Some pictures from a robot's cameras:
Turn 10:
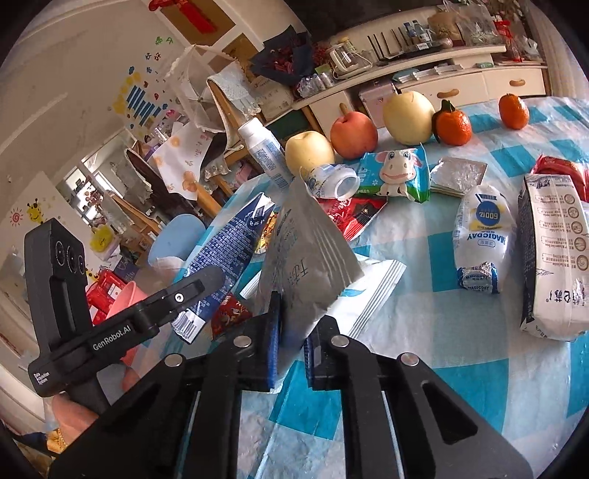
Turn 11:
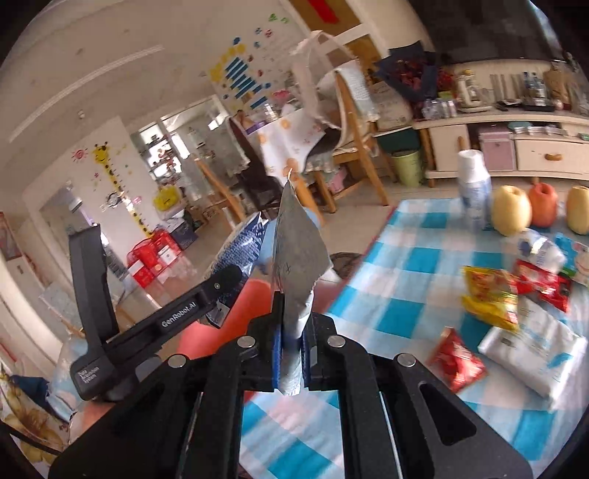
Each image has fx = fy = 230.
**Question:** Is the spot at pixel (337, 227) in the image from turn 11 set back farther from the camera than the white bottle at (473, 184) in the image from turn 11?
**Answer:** yes

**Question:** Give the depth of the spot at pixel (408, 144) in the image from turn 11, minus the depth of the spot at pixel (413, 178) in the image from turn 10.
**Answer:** 104.1 cm

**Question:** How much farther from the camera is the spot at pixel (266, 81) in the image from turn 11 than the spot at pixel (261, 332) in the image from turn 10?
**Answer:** 174.6 cm

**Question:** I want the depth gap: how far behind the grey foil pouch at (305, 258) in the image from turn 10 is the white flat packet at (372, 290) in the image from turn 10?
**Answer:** 7.4 cm

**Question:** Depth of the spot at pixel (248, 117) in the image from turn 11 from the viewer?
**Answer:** 138.3 cm

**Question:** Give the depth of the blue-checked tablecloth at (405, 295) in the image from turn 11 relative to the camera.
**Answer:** 29.1 cm

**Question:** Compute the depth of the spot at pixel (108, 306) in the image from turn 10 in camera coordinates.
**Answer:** 212.9 cm

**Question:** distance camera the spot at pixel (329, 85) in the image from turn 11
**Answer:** 121.7 cm

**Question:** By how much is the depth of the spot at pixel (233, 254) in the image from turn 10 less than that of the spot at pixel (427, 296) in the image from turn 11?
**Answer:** 10.6 cm

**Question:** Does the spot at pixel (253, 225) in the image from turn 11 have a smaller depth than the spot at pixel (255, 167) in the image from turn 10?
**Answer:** yes

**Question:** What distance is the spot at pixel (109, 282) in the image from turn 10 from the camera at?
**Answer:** 224.8 cm

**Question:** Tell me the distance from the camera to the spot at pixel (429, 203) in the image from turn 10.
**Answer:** 20.5 cm

